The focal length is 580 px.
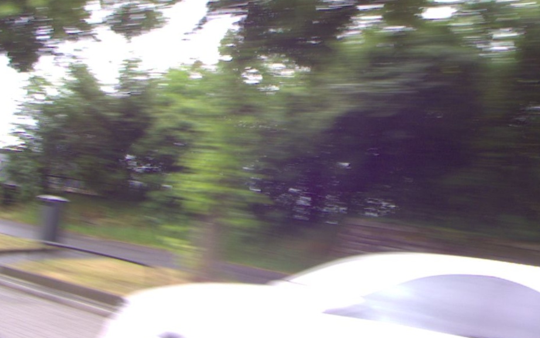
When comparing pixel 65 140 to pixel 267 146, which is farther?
pixel 65 140

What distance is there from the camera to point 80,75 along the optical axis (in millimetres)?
18686

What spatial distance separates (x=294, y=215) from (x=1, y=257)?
7.81 m

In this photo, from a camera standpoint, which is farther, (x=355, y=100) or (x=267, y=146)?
(x=267, y=146)

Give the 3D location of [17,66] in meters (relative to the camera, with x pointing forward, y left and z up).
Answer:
(14.54, 6.08, 2.34)

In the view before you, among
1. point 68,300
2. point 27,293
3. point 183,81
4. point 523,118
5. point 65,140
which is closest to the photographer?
point 68,300

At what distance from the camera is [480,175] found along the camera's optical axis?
13.2 m

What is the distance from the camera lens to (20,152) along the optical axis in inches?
844

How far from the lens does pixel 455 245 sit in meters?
12.0

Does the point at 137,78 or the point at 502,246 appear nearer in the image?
the point at 502,246

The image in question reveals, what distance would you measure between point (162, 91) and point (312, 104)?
601 cm

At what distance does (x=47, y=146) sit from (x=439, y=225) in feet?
44.3

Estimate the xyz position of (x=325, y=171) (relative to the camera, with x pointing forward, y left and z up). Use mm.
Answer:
(17721, -1704, -77)

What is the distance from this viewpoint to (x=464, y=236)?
11961 millimetres

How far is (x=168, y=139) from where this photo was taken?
1880 centimetres

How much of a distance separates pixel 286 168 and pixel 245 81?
8713mm

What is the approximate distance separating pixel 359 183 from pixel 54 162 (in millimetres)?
12509

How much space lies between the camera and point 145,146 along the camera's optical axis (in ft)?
59.7

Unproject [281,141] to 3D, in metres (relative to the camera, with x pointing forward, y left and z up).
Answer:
(16.26, -0.35, 0.71)

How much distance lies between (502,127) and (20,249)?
1077cm

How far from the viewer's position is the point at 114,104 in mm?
18477

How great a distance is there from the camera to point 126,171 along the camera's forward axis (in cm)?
2160

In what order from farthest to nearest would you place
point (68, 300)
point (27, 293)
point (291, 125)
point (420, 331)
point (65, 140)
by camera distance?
1. point (65, 140)
2. point (291, 125)
3. point (27, 293)
4. point (68, 300)
5. point (420, 331)
